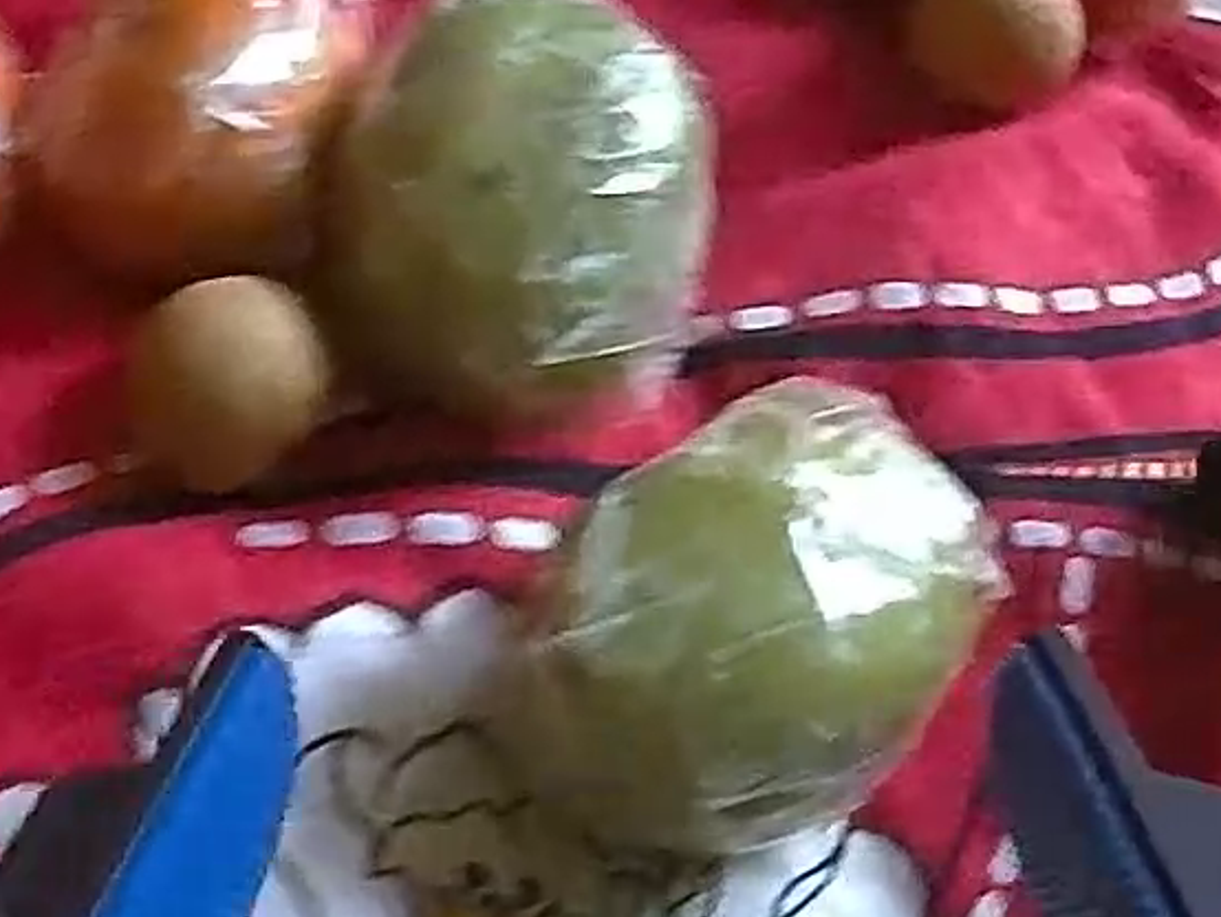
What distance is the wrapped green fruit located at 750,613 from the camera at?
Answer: I'd estimate 4.7in.
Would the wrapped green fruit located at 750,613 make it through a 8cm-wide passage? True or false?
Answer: True
